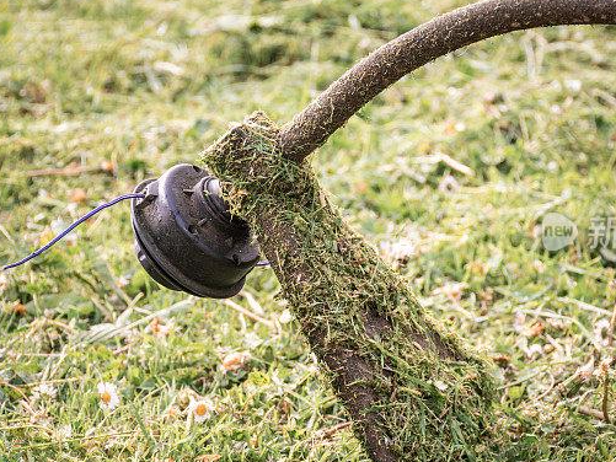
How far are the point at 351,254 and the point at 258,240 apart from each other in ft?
0.75

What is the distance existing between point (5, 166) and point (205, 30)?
163 cm

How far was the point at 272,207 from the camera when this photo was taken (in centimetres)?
191

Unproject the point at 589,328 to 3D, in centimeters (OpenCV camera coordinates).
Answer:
(89, 31, 257)

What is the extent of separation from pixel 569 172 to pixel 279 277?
184 cm

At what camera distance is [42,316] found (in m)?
2.69

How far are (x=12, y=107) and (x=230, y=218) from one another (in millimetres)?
2404

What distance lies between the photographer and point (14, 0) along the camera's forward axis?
16.9 feet

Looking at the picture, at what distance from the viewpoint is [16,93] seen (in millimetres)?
4120

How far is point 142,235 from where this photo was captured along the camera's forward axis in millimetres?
1950

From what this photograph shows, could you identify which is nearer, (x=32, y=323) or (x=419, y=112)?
(x=32, y=323)

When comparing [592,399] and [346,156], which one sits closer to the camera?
[592,399]

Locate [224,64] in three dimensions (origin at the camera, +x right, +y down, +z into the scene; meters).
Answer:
(-0.46, -0.91, 4.48)

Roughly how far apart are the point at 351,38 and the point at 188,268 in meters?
2.91

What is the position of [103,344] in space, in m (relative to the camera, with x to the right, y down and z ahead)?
(-0.63, 0.35, 2.56)

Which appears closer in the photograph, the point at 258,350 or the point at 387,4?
the point at 258,350

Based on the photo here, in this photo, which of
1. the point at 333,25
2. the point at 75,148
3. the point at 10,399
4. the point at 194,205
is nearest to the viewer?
the point at 194,205

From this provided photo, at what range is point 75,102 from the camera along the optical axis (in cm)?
408

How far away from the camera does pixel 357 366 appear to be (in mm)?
1897

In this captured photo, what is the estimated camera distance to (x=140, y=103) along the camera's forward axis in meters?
4.15

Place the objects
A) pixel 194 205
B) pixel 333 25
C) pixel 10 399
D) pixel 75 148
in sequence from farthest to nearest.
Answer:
pixel 333 25 → pixel 75 148 → pixel 10 399 → pixel 194 205

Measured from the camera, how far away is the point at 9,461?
6.67 feet

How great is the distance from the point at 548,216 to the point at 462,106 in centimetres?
109
